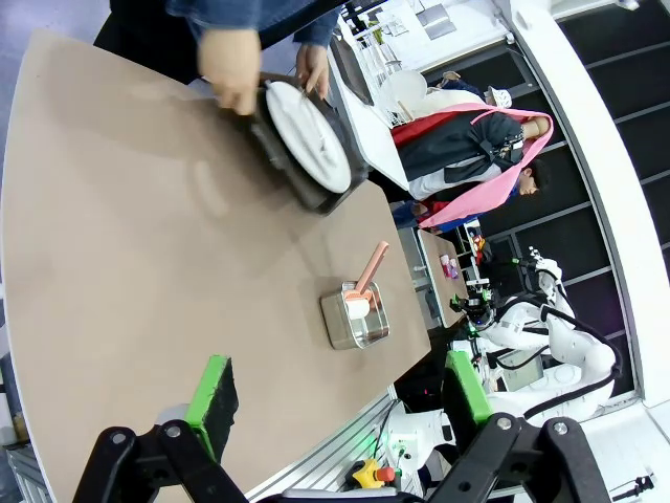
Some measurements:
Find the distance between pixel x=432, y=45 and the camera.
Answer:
Approx. 465.5 centimeters.
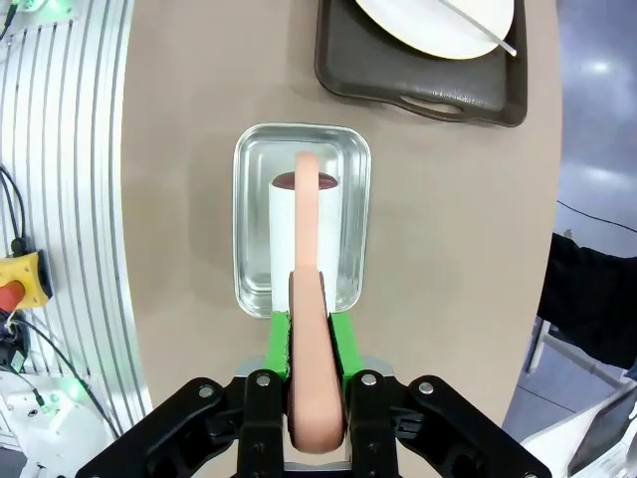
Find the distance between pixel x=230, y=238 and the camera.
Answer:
Approx. 37.4 centimeters.
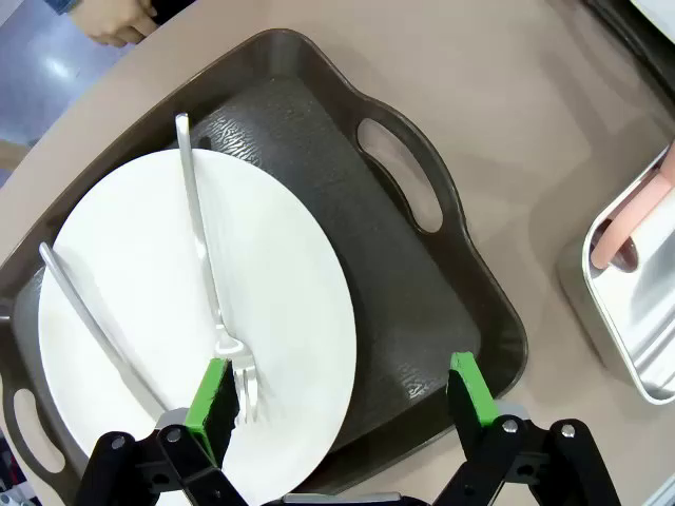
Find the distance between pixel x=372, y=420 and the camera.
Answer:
Approx. 22.7 centimeters.
